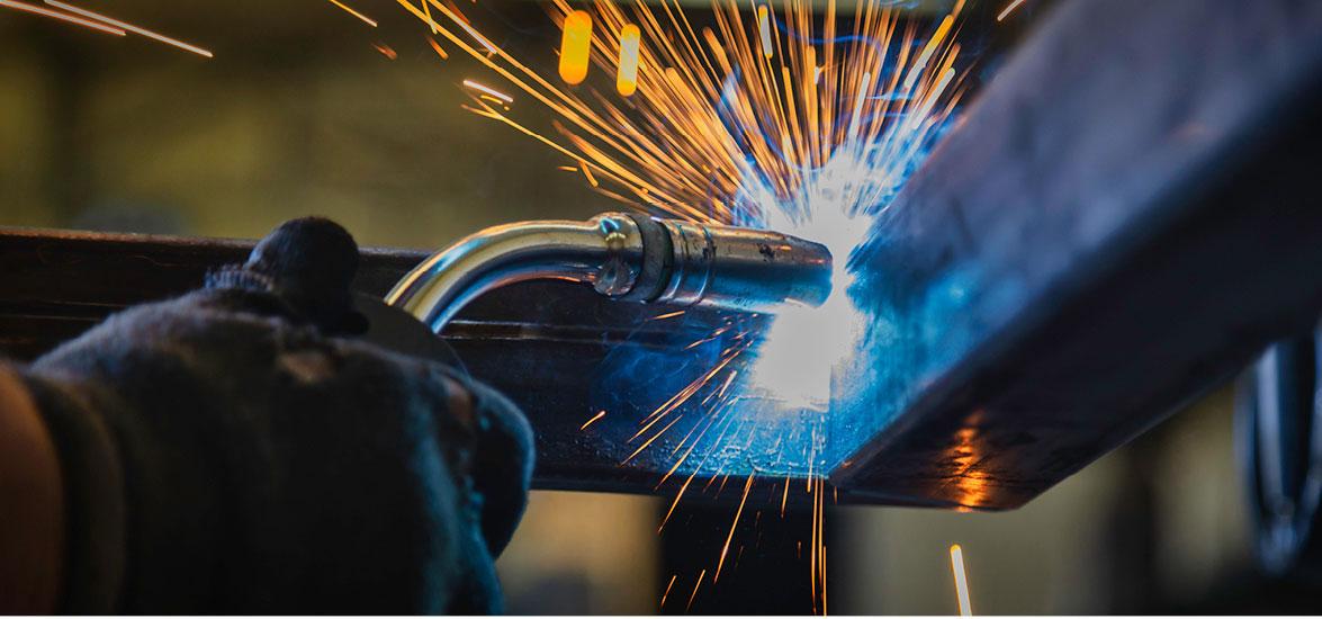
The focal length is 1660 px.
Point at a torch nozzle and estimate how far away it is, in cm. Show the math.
Location: (624, 265)
Endpoints: (386, 296), (830, 265)
Span in the image = sqrt((830 - 386)^2 + (296 - 265)^2) = 445 px
True span ≈ 17.0 cm
Depth = focal length * true span / span in the image = 1660 * 17.0 / 445 = 63.4 cm
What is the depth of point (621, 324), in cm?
69.1
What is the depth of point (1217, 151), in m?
0.416
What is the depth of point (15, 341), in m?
0.667
